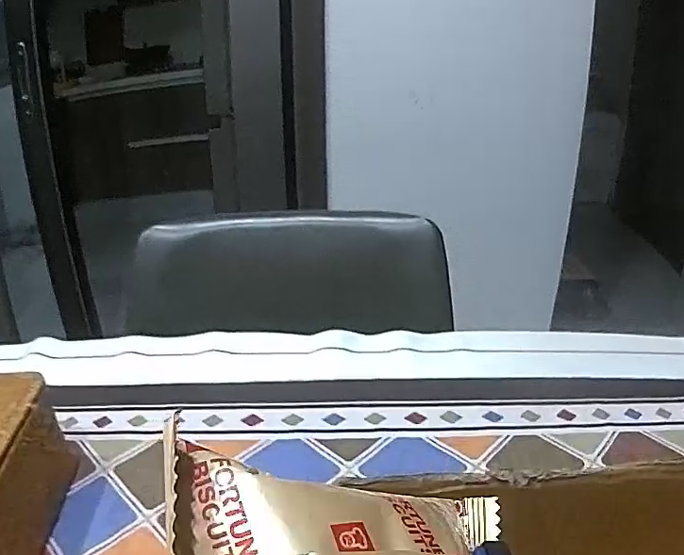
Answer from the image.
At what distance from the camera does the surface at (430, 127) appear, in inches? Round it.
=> 50 inches
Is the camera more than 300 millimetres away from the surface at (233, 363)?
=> yep
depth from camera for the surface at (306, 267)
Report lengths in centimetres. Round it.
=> 66 centimetres
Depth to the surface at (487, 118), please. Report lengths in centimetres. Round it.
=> 126 centimetres
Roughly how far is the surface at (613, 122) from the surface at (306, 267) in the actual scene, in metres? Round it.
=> 3.12 metres
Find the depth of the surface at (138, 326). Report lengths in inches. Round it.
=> 26 inches
